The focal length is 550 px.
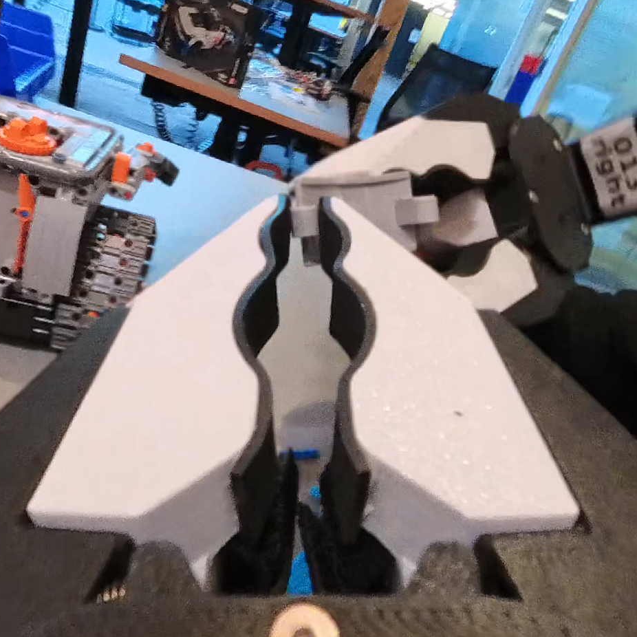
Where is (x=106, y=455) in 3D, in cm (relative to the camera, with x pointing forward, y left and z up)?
(7.2, 2.7, -1.7)

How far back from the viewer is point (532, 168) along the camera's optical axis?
0.238 m

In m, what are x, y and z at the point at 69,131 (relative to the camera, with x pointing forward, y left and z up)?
(0.315, 0.148, 0.113)

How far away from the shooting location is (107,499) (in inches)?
2.65

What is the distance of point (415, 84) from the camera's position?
243.8 cm

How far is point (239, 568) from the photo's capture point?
22.5 centimetres

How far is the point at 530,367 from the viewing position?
0.085 m

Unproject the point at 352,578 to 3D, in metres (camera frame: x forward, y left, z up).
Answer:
(0.233, -0.013, -0.101)

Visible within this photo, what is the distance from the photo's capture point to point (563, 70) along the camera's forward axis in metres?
3.846

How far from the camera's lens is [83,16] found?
1.397 metres

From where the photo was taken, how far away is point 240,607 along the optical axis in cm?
5.5

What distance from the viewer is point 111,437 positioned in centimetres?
7.4
